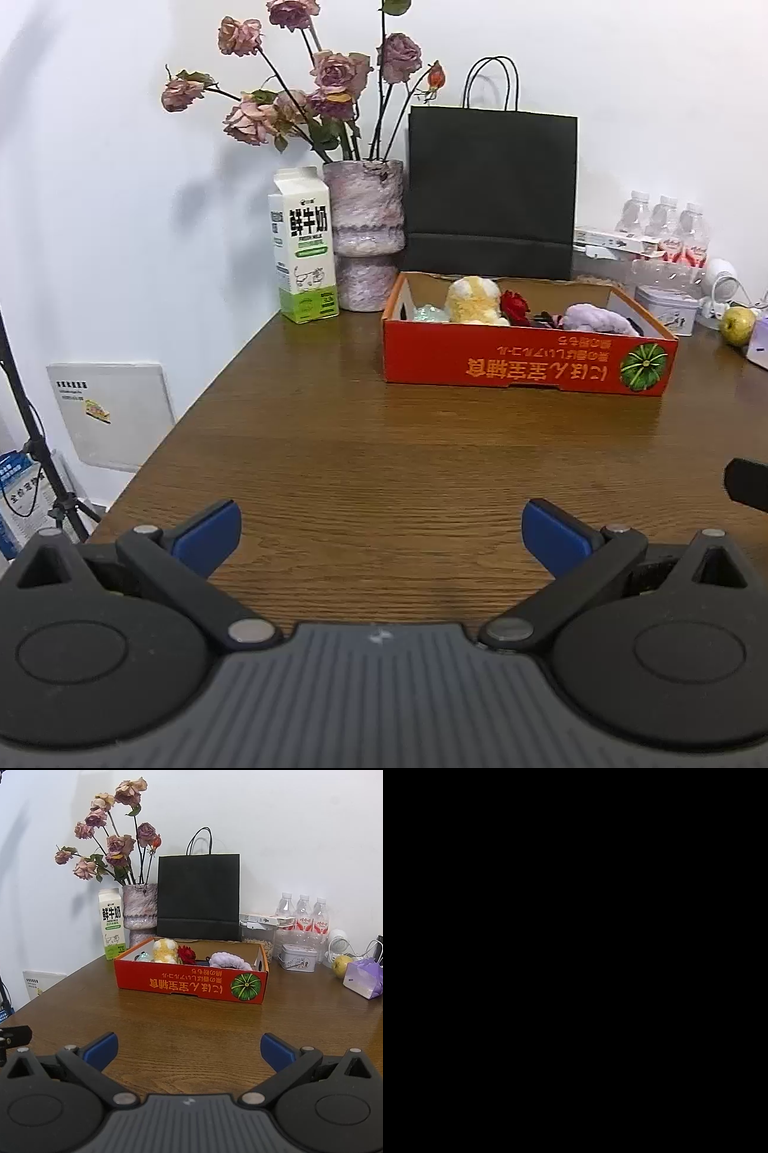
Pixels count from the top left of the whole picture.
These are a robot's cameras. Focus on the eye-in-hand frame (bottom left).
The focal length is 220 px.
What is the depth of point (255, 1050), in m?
0.299
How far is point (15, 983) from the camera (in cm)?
113.1
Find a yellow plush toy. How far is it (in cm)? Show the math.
Position in the image: (164, 951)
Edges: (152, 951), (177, 951)
Span in the image = 177 − 152 = 25 px
Physical span ≈ 5.6 cm
Distance = focal length × physical span ÷ span in the image = 220 × 5.6 ÷ 25 = 49.3 cm
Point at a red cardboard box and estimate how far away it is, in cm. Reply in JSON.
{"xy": [189, 984], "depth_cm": 43.4}
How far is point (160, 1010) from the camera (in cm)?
40.4
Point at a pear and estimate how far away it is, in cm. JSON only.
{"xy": [341, 966], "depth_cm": 50.7}
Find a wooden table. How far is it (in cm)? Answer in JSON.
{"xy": [189, 1020], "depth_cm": 37.2}
